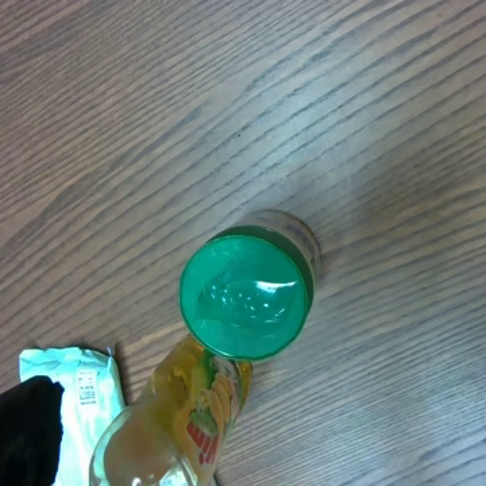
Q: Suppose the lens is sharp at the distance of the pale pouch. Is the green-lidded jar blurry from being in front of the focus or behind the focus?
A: in front of the focus
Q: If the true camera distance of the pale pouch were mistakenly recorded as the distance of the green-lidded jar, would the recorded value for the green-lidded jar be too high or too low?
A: too high
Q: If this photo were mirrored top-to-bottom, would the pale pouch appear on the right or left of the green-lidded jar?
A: left
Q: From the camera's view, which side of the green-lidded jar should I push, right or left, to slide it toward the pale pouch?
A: right
